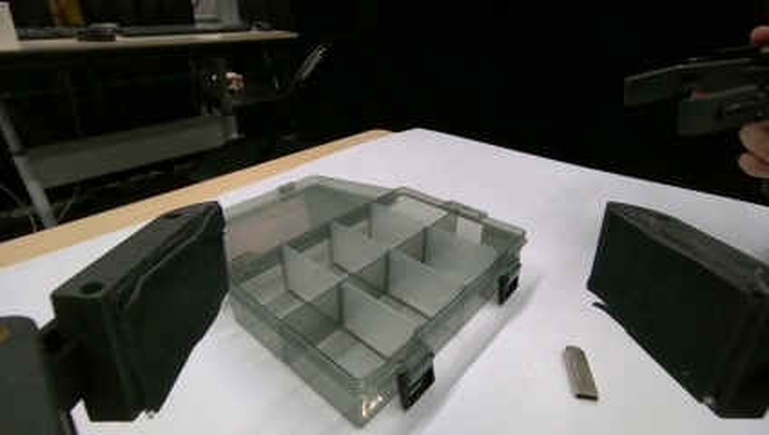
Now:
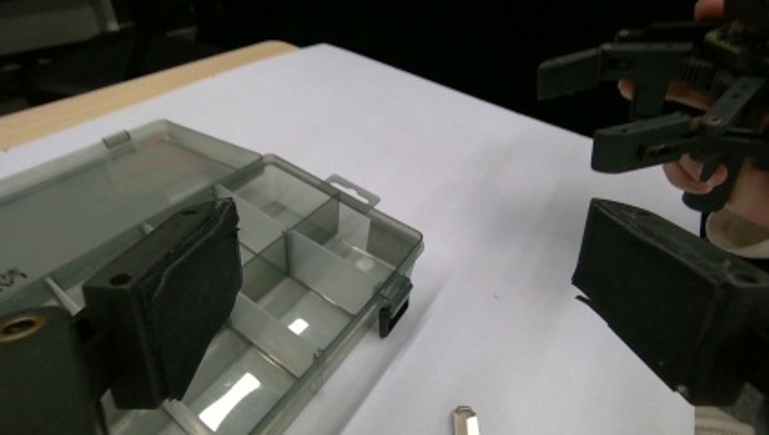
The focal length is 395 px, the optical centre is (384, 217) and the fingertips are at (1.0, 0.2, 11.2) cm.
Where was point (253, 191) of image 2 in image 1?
[387, 213]
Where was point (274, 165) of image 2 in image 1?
[405, 195]
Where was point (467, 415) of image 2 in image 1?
[576, 351]
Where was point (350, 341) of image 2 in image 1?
[478, 298]
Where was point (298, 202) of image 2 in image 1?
[424, 217]
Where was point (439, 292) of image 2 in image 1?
[540, 282]
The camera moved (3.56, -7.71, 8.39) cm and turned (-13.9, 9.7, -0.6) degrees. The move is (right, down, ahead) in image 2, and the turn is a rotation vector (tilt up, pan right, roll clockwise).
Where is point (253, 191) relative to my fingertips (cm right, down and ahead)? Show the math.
Same point in image 1: (387, 213)
Lens distortion: small
Without the rotation = (387, 213) rotated by (13.9, -9.7, 0.6) degrees = (319, 114)
Disparity in y = 114 - 191 = -77 px
Pixels from centre = 114 - 217 = -103 px
Depth = (focal length * move down - pixels from centre * move ahead) / disparity = (395 * (-7.71) - (-103) * 8.39) / (-77) = (-3045.45 - (-864.17)) / (-77) = -2181.28 / (-77) = 28.3 cm
Right of the camera = (x - centre x) * depth / focal length = (253 - 384) * 28.3 / 395 = -9.4 cm
Down from the camera = (y - centre y) * depth / focal length = (191 - 217) * 28.3 / 395 = -1.9 cm
Offset = (right, down, depth) - fingertips = (-9.4, -1.9, 28.3) - (1.0, 0.2, 11.2) = (-10.4, -2.1, 17.1) cm
If I closed now, would that point be between the fingertips? no
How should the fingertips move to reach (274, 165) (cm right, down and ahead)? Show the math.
Same point in image 1: (405, 195)
Lens distortion: small
Without the rotation = (405, 195) rotated by (13.9, -9.7, 0.6) degrees = (338, 95)
Disparity in y = 95 - 165 = -70 px
Pixels from centre = 95 - 217 = -122 px
Depth = (focal length * move down - pixels from centre * move ahead) / disparity = (395 * (-7.71) - (-122) * 8.39) / (-70) = (-3045.45 - (-1023.58)) / (-70) = -2021.87 / (-70) = 28.9 cm
Right of the camera = (x - centre x) * depth / focal length = (274 - 384) * 28.9 / 395 = -8.0 cm
Down from the camera = (y - centre y) * depth / focal length = (165 - 217) * 28.9 / 395 = -3.8 cm
Offset = (right, down, depth) - fingertips = (-8.0, -3.8, 28.9) - (1.0, 0.2, 11.2) = (-9.0, -4.0, 17.7) cm
If I closed now, would that point be between the fingertips? no
